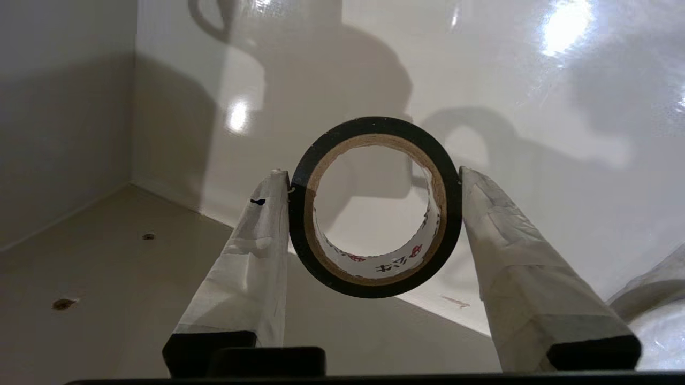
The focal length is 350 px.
Please compute the straight-line distance between pixel [566, 64] and the black tape roll at [376, 206].
(1) 143 millimetres
(2) 585 millimetres
(3) 1185 millimetres
(4) 289 millimetres
Answer: (1)
how far away is pixel [566, 64] from the camera in this shot
(1) 196 millimetres
(2) 715 millimetres
(3) 374 millimetres
Answer: (1)
What distance separates pixel [247, 98] from the camera?
(1) 503 millimetres
(2) 240 millimetres
Answer: (2)
How far is the black tape roll at [376, 206] from where the picture was taken?
(1) 143 millimetres
(2) 253 millimetres
(3) 448 millimetres
(4) 81 millimetres
Answer: (2)
Estimate depth: pixel [460, 156].
(1) 50 millimetres
(2) 107 millimetres
(3) 227 millimetres
Answer: (3)
What's the depth of pixel [486, 53] in this frame?
(1) 24 millimetres
(2) 99 millimetres
(3) 201 millimetres
(4) 49 millimetres
Answer: (3)
need distance pixel [613, 235] to pixel [412, 350]
(1) 230 millimetres
(2) 153 millimetres
(3) 346 millimetres
(4) 519 millimetres
Answer: (2)
How far does the camera sit from pixel [180, 107]?
(1) 143 millimetres
(2) 252 millimetres
Answer: (2)
